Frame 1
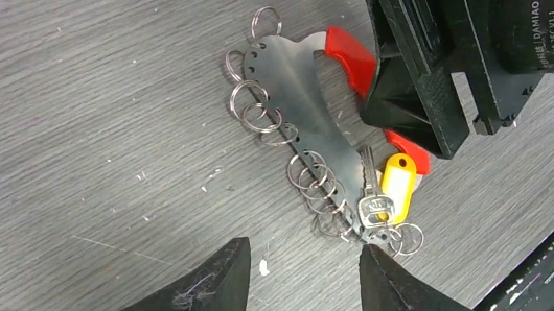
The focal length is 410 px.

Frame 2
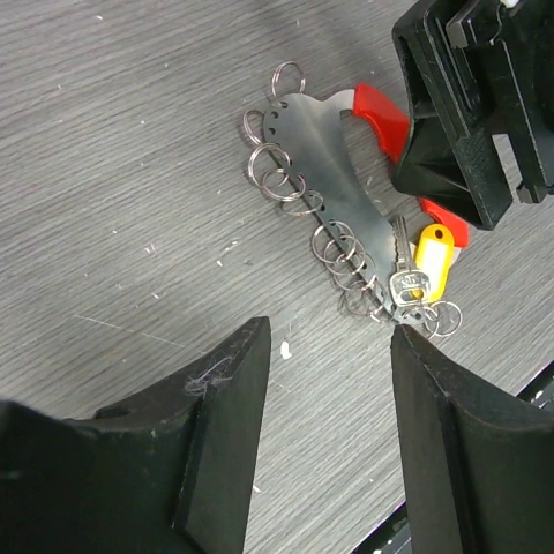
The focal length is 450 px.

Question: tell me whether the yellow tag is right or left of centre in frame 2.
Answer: right

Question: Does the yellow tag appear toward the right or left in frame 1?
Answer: right

